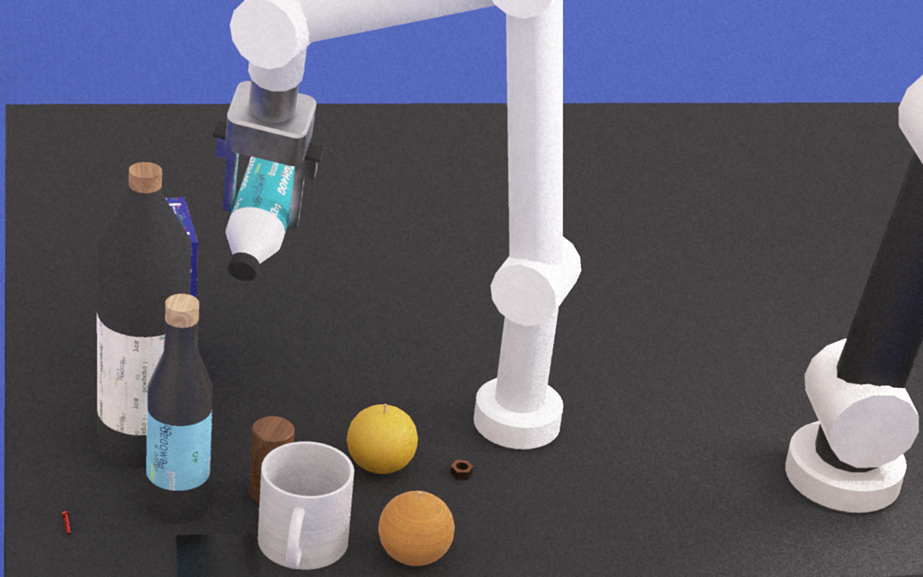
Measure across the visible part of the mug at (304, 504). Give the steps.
True span ≈ 8.4 cm
Edge pixels: (259, 502), (350, 508)
Span in pixels = √((350 - 259)² + (508 - 502)²) = 91 px
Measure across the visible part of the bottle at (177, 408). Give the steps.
True span ≈ 5.9 cm
Edge pixels: (147, 408), (211, 409)
Span in pixels = √((211 - 147)² + (409 - 408)²) = 64 px
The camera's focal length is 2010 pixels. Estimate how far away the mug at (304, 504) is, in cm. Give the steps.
Depth = focal length · true span / span in pixels = 2010 · 8.4 / 91 = 185.5 cm
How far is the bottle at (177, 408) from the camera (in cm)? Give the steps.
Depth = focal length · true span / span in pixels = 2010 · 5.9 / 64 = 185.3 cm
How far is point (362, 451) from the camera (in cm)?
197.6
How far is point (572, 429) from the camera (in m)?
2.104
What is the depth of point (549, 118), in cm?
189.3
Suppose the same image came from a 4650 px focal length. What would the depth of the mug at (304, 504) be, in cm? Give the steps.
Depth = focal length · true span / span in pixels = 4650 · 8.4 / 91 = 429.2 cm
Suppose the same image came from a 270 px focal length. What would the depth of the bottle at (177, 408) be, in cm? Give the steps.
Depth = focal length · true span / span in pixels = 270 · 5.9 / 64 = 24.9 cm
